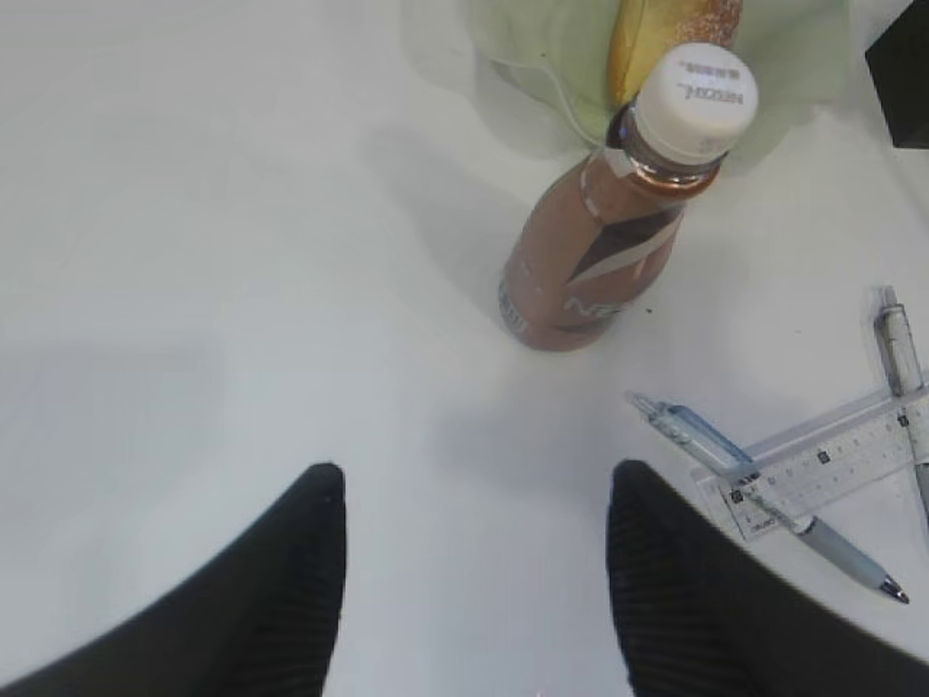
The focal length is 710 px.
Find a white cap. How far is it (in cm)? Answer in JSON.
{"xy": [698, 98], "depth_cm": 20.0}
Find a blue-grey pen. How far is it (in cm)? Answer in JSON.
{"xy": [675, 421], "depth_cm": 33.5}
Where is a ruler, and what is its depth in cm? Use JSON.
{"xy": [810, 465], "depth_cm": 33.5}
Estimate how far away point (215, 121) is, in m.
0.36
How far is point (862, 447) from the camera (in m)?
0.34
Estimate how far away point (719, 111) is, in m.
0.20
